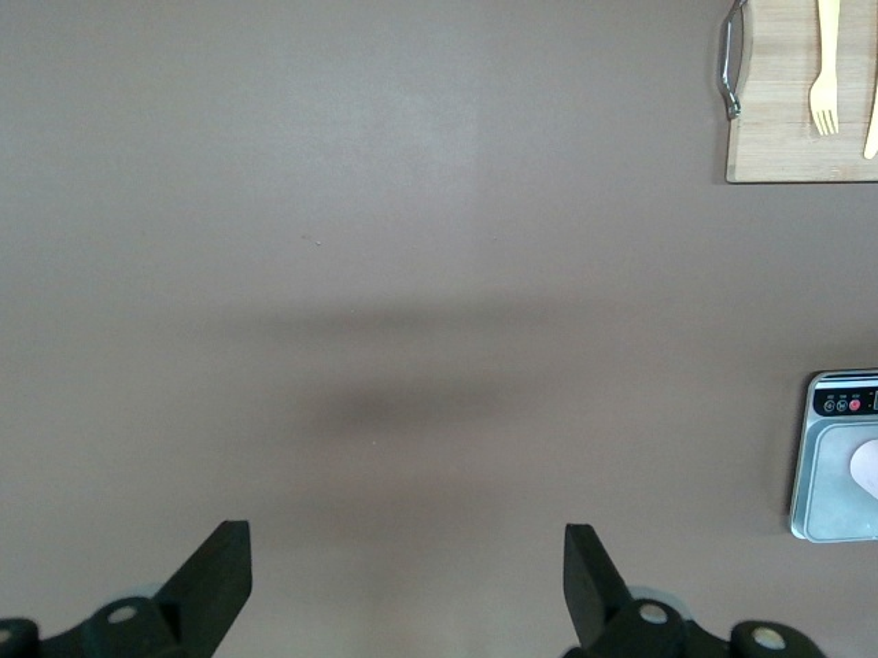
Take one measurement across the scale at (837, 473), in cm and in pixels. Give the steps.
Actual span: about 19.7 cm
Edges: (834, 372), (834, 542)
Span in pixels = 542 - 372 = 170 px
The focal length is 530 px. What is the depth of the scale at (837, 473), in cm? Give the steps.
Distance = focal length * actual span / span in pixels = 530 * 19.7 / 170 = 61.4 cm
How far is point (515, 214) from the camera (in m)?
0.53
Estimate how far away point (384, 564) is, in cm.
60.2
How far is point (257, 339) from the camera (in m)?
0.54
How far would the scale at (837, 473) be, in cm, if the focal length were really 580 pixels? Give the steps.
Distance = focal length * actual span / span in pixels = 580 * 19.7 / 170 = 67.2 cm
